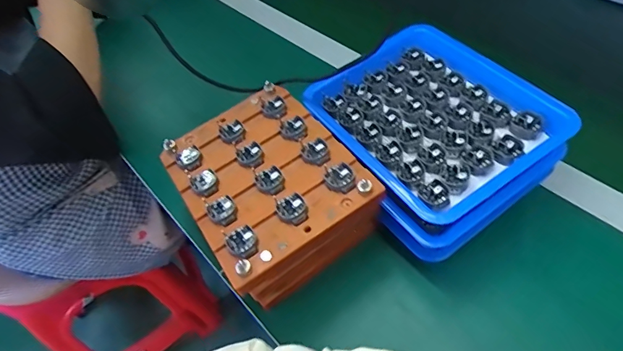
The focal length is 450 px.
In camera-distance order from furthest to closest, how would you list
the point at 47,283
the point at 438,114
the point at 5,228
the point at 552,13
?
the point at 552,13
the point at 47,283
the point at 5,228
the point at 438,114

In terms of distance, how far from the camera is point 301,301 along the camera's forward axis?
0.436 m

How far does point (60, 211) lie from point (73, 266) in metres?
0.108

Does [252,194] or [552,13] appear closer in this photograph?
[252,194]

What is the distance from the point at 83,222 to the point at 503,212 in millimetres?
622

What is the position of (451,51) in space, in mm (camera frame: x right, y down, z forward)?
(154, -137, 496)

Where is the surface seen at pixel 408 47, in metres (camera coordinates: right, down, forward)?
(0.108, -0.144, 0.504)

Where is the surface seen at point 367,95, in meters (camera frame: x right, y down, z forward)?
(0.060, -0.086, 0.481)

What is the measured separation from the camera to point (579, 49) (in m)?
1.390

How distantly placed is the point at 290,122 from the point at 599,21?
1.320 meters

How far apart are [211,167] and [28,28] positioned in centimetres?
40.8

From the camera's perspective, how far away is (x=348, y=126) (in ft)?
1.493

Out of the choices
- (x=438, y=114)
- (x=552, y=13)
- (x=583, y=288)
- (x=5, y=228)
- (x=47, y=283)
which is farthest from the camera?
(x=552, y=13)

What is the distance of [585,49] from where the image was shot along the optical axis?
54.41 inches

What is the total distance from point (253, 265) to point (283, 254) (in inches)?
1.00

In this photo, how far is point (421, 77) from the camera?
0.477 metres

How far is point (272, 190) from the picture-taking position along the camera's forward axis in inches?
15.80

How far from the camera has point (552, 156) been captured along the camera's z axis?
1.314ft

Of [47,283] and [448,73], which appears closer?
[448,73]

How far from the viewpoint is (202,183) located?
42.2 centimetres

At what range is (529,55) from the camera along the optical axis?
1421 millimetres

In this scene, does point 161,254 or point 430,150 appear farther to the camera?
point 161,254

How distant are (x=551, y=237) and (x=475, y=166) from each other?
0.322ft
